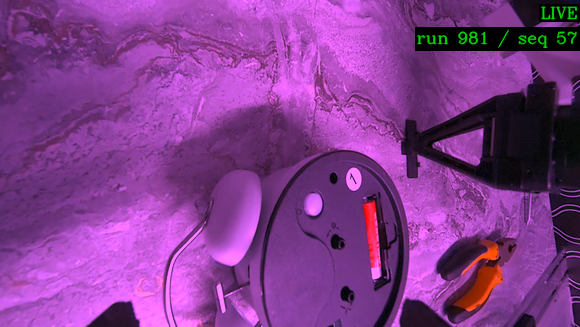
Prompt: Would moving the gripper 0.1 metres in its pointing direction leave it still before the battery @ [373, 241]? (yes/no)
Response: no

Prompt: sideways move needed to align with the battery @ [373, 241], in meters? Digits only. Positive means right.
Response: 0.066

